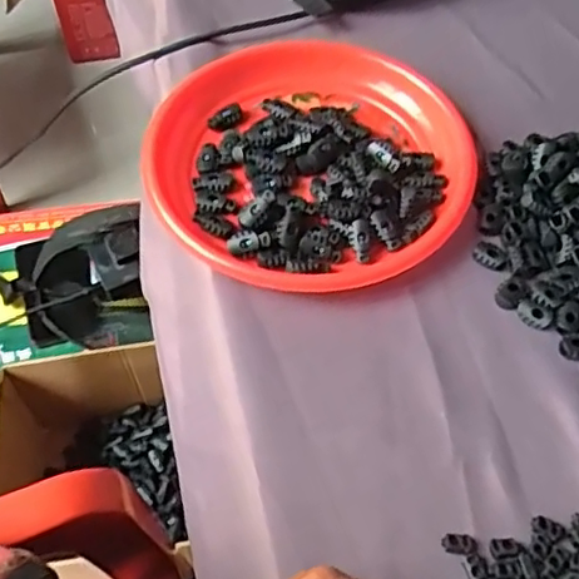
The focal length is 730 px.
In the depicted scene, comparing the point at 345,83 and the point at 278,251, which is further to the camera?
the point at 345,83

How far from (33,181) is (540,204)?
0.995 meters

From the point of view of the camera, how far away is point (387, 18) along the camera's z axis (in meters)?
0.607

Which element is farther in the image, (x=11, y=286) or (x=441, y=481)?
(x=11, y=286)

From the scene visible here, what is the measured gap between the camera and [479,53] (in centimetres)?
59.4

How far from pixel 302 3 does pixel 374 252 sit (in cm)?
26.4

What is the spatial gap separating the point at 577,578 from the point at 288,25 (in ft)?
1.504

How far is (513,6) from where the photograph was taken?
62.4 cm

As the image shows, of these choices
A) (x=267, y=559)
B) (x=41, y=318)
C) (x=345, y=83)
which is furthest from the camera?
(x=41, y=318)

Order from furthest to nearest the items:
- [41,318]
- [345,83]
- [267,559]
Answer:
[41,318]
[345,83]
[267,559]

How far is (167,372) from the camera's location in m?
0.494

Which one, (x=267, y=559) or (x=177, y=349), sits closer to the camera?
(x=267, y=559)

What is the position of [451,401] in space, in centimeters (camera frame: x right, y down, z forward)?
(9.6, 6.6, 42.9)

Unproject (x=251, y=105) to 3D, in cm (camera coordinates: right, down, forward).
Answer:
(-2.9, -14.2, 55.8)

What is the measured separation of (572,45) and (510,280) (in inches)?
10.57

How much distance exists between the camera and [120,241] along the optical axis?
90.9cm

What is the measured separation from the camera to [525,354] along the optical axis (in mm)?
446

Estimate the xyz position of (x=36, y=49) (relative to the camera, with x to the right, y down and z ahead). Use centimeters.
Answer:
(-50.6, -48.1, 145.4)

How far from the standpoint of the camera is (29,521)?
0.418 metres

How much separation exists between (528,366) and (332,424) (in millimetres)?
126

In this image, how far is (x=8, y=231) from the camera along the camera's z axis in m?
1.056

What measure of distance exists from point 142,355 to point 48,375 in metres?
0.112

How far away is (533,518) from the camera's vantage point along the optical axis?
39.1 cm
